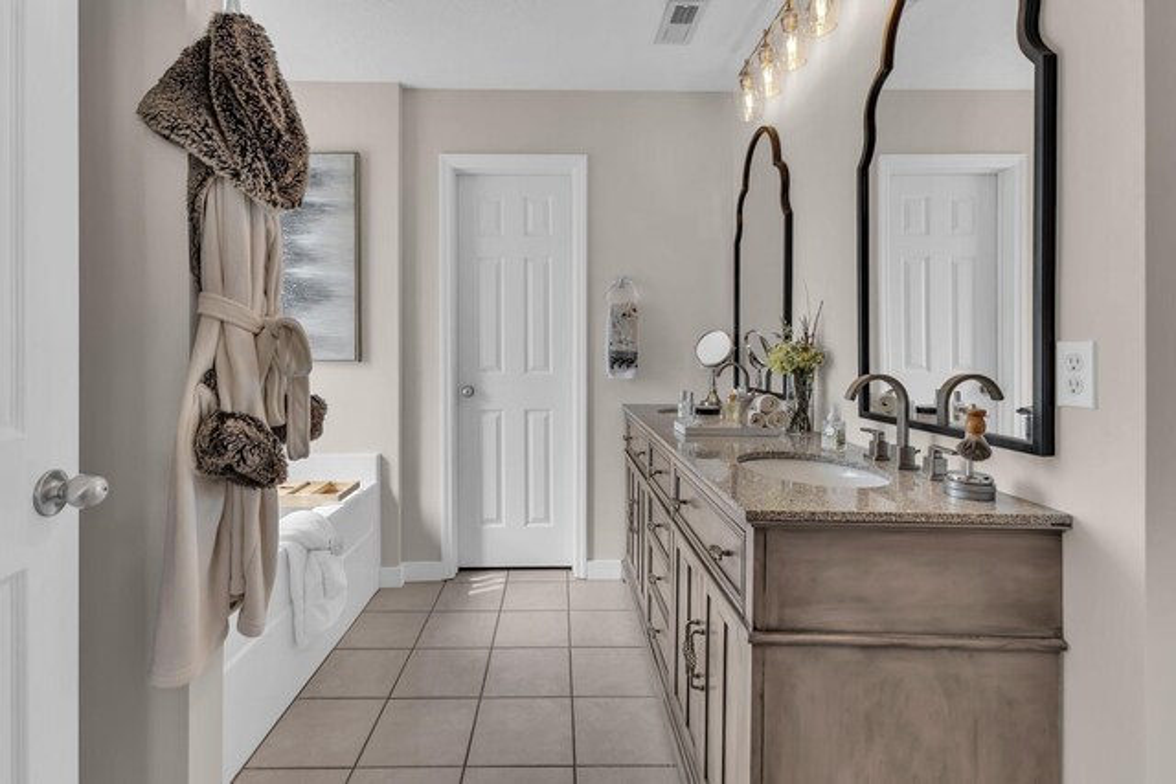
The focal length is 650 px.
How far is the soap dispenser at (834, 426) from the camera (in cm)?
186.4
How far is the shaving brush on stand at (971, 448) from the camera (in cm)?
120.8
